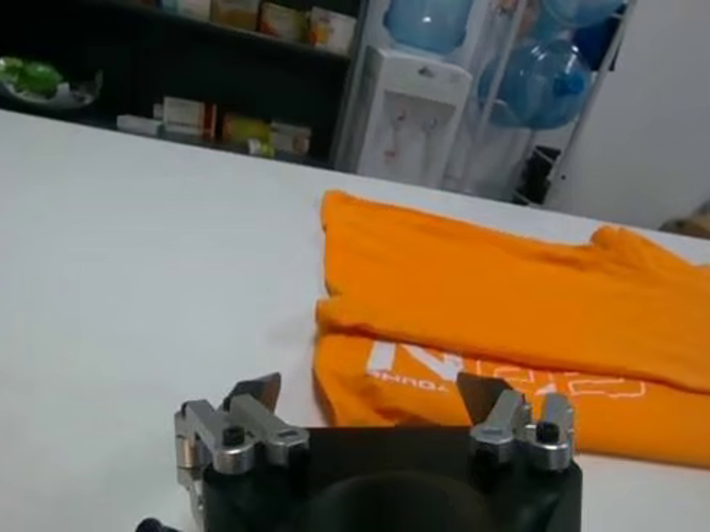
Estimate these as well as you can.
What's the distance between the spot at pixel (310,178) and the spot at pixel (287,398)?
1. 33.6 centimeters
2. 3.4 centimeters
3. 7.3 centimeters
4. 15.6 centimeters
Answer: 1. 33.6 centimeters
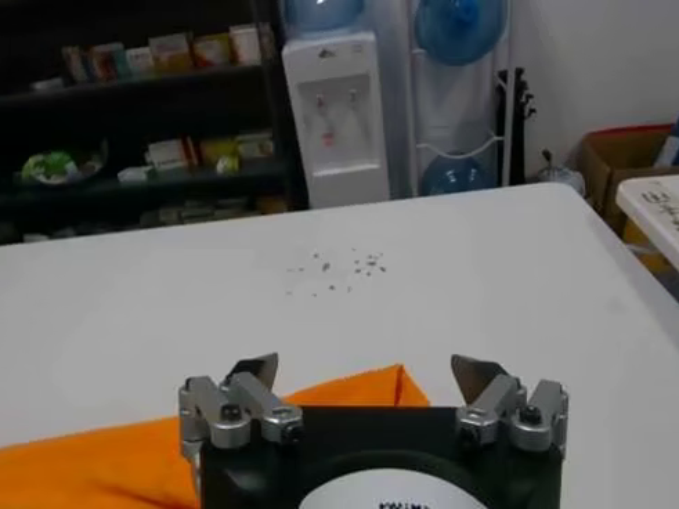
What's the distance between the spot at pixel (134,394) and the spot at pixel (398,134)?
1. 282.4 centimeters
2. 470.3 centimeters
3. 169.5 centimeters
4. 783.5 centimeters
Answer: 3. 169.5 centimeters
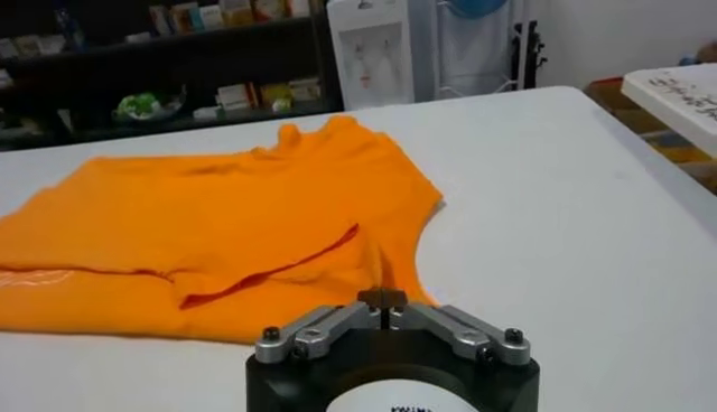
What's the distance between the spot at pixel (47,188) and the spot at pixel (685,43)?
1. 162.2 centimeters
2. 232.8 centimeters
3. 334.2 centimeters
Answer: 2. 232.8 centimeters
